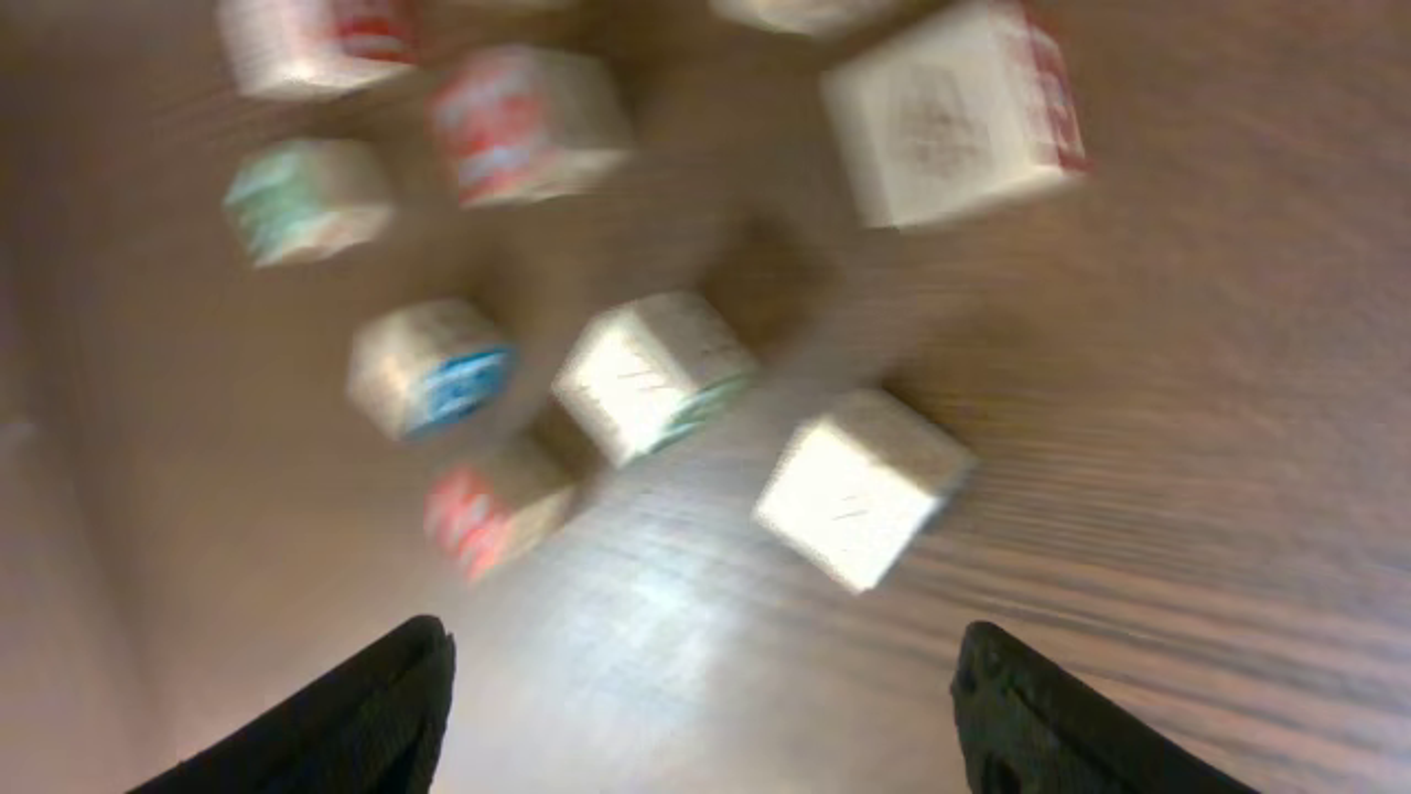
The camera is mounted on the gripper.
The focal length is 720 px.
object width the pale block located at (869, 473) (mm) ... 33
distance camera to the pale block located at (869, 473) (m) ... 0.15
